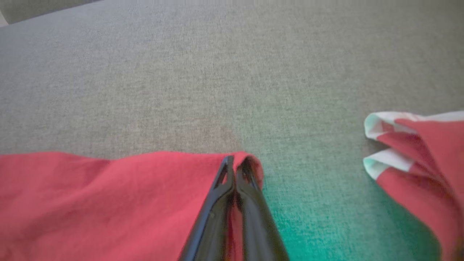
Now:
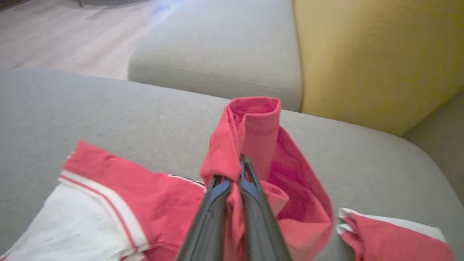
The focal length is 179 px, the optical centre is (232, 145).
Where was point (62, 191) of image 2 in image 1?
out of view
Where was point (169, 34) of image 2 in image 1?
out of view
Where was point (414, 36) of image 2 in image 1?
out of view
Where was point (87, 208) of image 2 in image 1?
out of view
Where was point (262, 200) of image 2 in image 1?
on the gripper
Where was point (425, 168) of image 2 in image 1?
out of view
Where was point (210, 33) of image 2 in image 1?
out of view
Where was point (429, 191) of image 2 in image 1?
out of view
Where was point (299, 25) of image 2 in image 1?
out of view
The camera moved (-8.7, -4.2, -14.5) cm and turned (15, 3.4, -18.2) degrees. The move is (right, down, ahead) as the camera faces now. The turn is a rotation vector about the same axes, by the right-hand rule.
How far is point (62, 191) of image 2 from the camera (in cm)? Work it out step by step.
Match in image 1: out of view, so can't triangulate
Estimated depth ≈ 22.6 cm
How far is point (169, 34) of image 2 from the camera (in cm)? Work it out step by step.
Match in image 1: out of view, so can't triangulate
Estimated depth ≈ 56.8 cm
